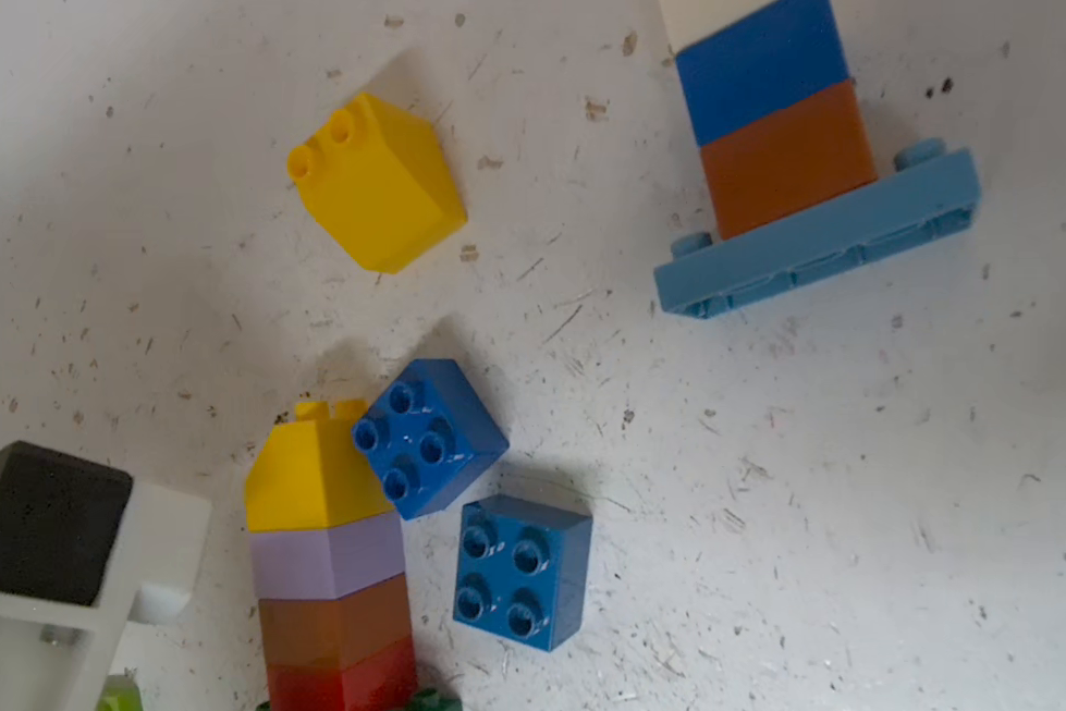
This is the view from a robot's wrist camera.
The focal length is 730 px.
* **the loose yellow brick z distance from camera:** 7.9 in
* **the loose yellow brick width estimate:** 1.6 in
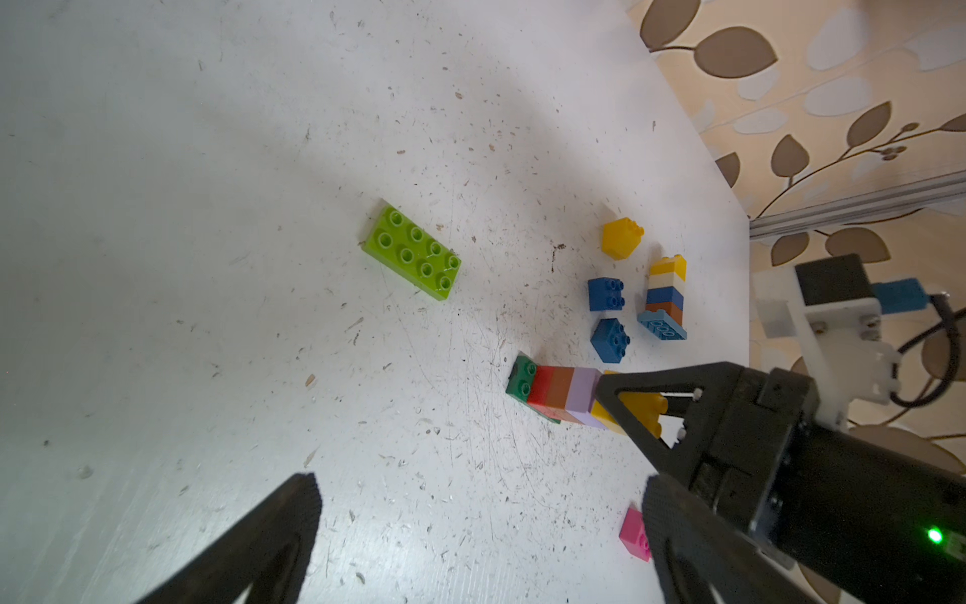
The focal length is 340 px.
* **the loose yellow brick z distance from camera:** 14.4 in
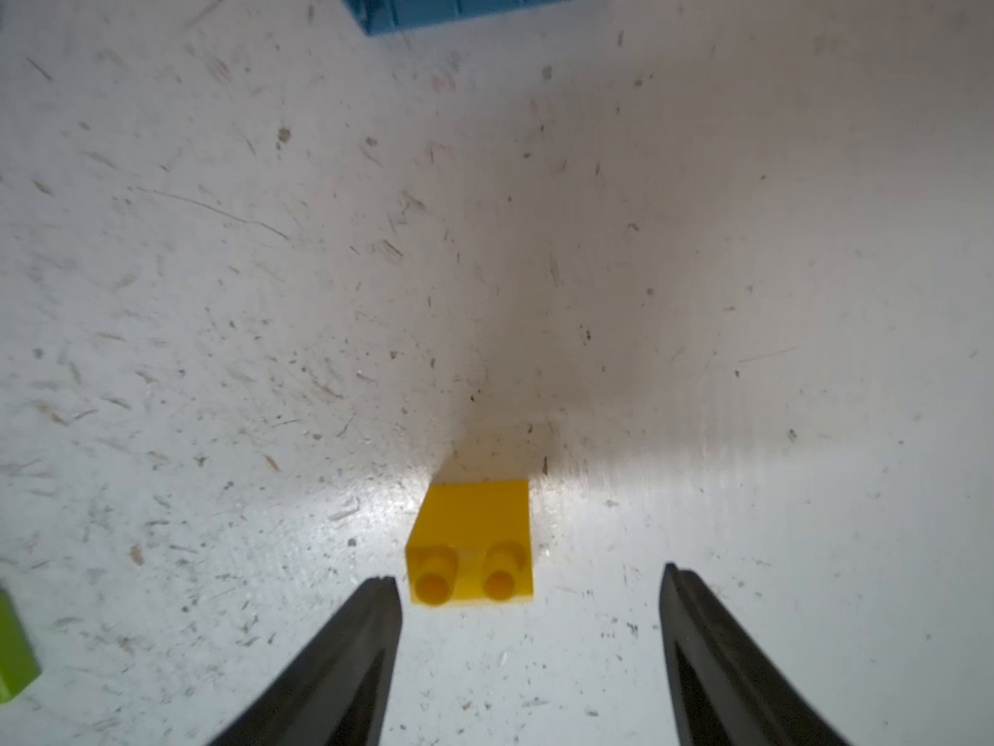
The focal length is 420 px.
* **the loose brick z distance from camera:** 4.2 in
